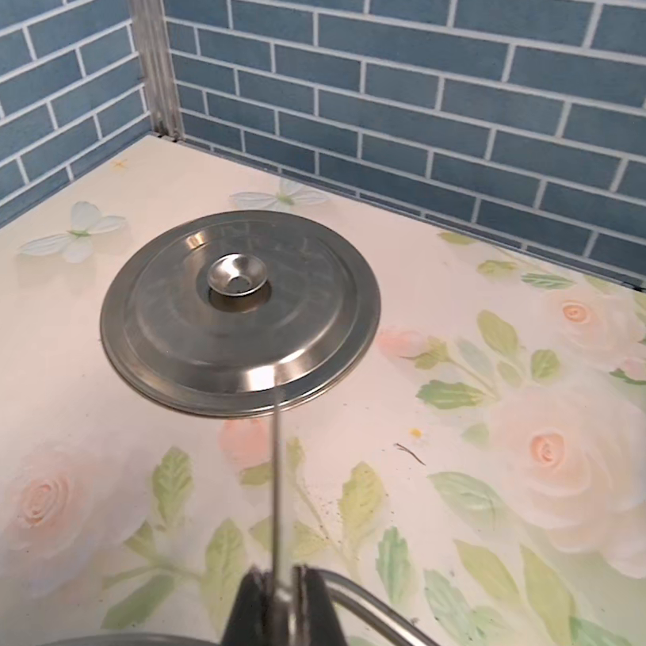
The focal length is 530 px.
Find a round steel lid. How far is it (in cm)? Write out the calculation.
Position in the image: (238, 323)
Edges: (101, 313), (378, 313)
Size in the image = 378 - 101 = 277 px
Actual size ≈ 25.4 cm
Distance = focal length · actual size / size in the image = 530 · 25.4 / 277 = 48.6 cm
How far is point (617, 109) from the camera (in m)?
0.476
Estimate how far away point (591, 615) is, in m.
0.316
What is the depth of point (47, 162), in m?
0.657
